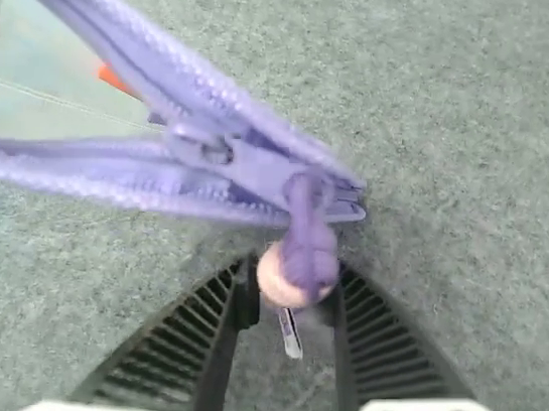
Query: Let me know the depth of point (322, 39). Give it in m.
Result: The photo places point (322, 39) at a depth of 0.348 metres.
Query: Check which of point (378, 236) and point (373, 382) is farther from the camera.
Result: Comparing point (378, 236) with point (373, 382), the object at greater depth is point (378, 236).
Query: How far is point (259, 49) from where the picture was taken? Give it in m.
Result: The camera sees point (259, 49) at a depth of 0.349 metres.
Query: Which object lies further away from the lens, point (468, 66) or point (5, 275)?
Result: Of point (468, 66) and point (5, 275), the more remote from the camera is point (468, 66).
